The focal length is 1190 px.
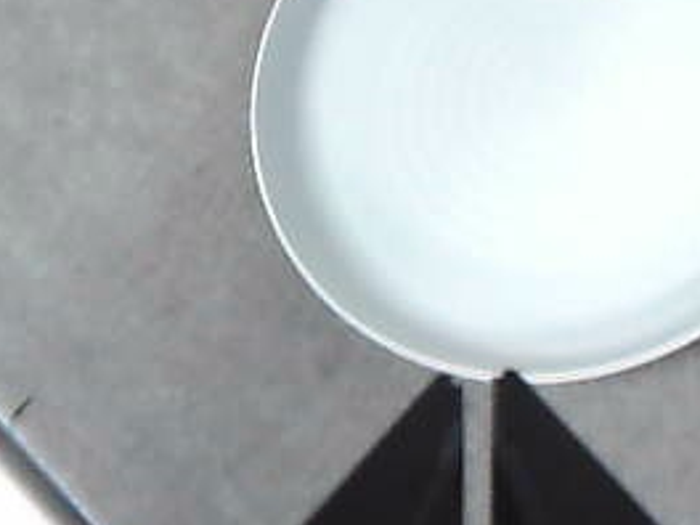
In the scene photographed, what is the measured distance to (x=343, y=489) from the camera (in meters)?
0.10

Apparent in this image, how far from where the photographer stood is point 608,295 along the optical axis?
339 mm

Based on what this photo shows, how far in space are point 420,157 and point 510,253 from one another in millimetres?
43

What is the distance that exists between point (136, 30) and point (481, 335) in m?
0.17

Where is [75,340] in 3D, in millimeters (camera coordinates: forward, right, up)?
(399, -87, -24)

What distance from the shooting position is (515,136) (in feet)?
1.18

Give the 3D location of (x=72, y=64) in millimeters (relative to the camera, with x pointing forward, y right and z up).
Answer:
(428, -97, 70)

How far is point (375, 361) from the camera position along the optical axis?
36.2cm

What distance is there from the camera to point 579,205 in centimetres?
34.8

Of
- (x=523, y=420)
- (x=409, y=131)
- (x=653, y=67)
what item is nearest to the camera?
(x=523, y=420)

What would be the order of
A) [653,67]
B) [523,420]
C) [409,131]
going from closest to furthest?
1. [523,420]
2. [653,67]
3. [409,131]

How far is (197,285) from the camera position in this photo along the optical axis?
389 millimetres

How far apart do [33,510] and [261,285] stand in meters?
0.10

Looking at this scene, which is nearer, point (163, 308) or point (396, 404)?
point (396, 404)

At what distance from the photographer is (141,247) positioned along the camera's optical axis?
39.9cm

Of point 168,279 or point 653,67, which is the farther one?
point 168,279

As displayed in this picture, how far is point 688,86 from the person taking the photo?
0.34 metres

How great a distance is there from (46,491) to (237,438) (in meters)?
0.07

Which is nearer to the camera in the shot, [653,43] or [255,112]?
[653,43]

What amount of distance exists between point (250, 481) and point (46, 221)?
0.385ft

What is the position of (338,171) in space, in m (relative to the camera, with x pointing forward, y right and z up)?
(0.377, -0.004, 0.029)

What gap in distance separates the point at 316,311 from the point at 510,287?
6.2cm

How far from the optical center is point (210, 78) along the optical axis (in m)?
0.41
